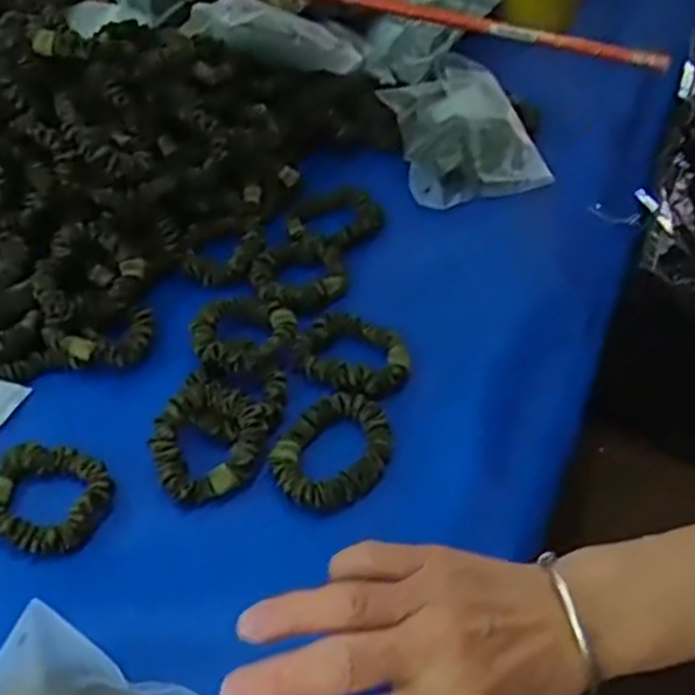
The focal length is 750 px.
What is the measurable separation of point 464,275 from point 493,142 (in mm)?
117

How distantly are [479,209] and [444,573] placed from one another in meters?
0.333

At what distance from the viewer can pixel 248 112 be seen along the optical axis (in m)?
0.552

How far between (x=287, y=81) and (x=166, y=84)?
0.108m

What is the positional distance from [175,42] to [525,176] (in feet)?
0.898

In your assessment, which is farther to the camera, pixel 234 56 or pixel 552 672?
pixel 234 56

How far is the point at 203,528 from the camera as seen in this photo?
15.53 inches

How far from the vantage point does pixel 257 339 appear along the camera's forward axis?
471 millimetres

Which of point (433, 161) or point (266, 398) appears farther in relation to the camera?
point (433, 161)

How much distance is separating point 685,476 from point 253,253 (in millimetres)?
382

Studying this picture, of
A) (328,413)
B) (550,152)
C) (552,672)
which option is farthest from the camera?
(550,152)

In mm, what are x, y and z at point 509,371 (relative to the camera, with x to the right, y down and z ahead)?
(100, 15, 463)

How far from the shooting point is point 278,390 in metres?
0.435

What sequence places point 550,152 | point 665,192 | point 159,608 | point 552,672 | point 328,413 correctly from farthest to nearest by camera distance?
1. point 550,152
2. point 665,192
3. point 328,413
4. point 159,608
5. point 552,672

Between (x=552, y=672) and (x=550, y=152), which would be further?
(x=550, y=152)

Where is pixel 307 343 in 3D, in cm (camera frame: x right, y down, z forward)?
(-2.5, -0.3, 45.9)

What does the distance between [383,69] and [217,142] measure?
0.247 metres

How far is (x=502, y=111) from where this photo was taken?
0.587 m

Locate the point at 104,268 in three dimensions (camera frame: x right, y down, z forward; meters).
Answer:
(-0.161, -0.052, 0.494)

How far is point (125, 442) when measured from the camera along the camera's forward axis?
1.369ft

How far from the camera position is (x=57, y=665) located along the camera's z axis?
312mm

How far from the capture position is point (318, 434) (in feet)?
1.397

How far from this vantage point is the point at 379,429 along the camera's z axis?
423 millimetres
